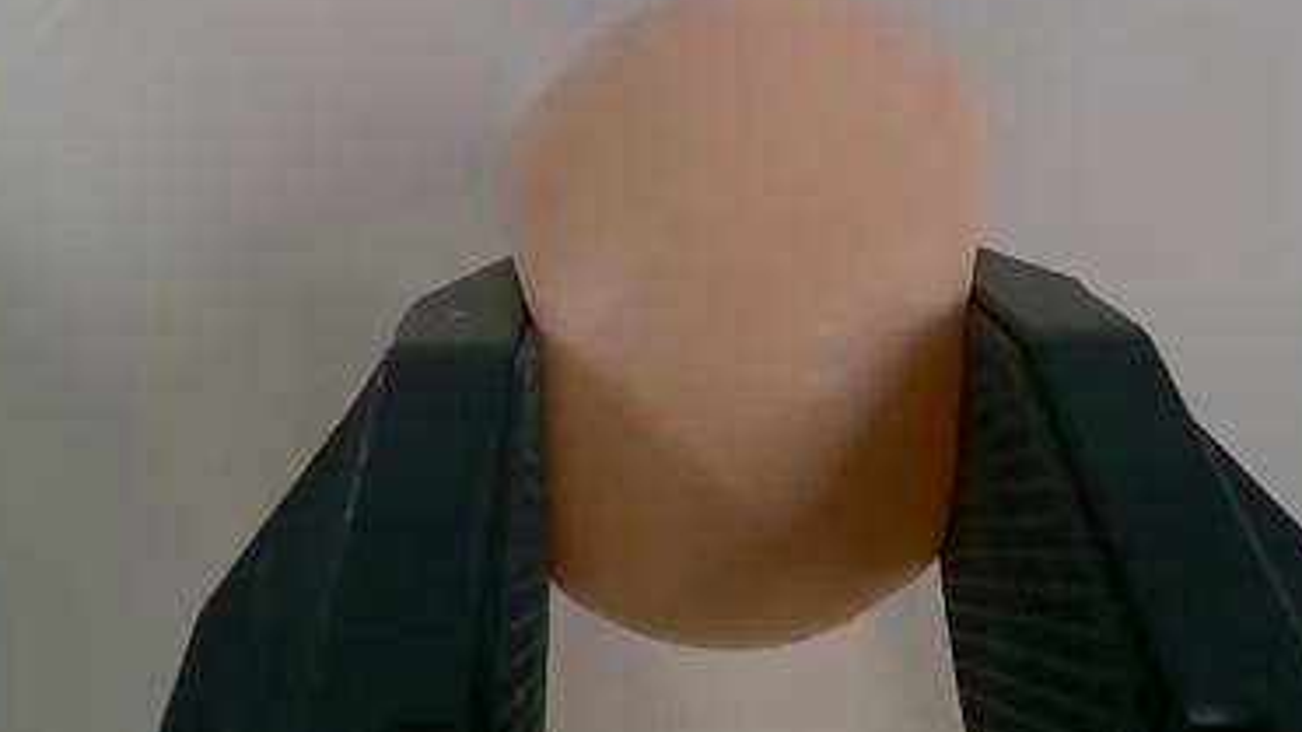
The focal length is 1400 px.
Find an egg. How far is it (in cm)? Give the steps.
Position in the image: (757, 306)
Edge pixels: (533, 316), (960, 316)
Apparent size = 960 - 533 = 427 px
Actual size ≈ 2.5 cm
Depth = focal length × actual size / apparent size = 1400 × 2.5 / 427 = 8.2 cm
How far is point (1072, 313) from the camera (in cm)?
7.8
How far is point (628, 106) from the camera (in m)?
0.087
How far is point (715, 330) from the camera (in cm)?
7.9
